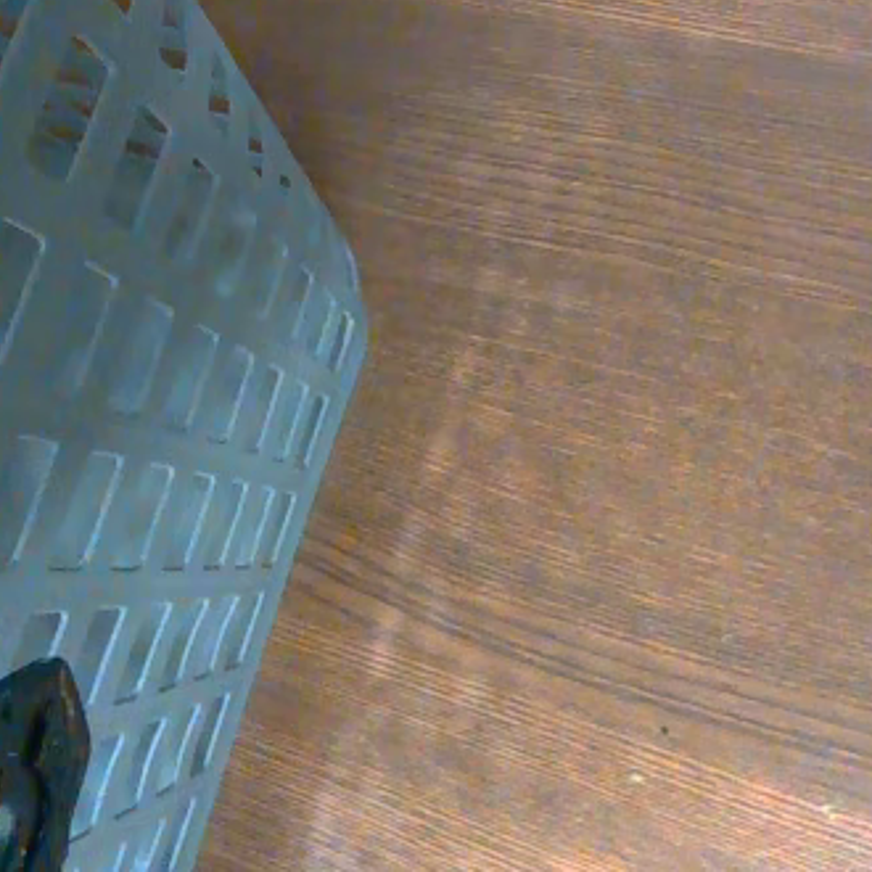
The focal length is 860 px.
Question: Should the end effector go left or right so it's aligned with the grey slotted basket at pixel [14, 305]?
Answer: left

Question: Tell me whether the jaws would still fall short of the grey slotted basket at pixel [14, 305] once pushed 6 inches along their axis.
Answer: no

